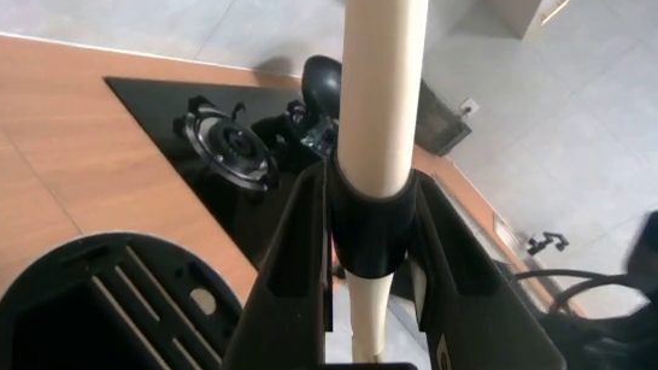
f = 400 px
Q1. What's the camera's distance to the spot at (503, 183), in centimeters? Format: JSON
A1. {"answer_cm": 211.9}

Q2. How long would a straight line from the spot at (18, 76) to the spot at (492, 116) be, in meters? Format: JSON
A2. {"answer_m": 2.051}

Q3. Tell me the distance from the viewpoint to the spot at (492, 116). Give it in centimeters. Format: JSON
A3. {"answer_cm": 209.9}

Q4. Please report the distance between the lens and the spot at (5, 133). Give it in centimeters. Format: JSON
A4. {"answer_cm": 45.3}

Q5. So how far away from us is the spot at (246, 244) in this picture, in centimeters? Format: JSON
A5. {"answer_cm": 64.1}

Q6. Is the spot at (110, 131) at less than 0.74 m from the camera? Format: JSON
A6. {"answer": true}

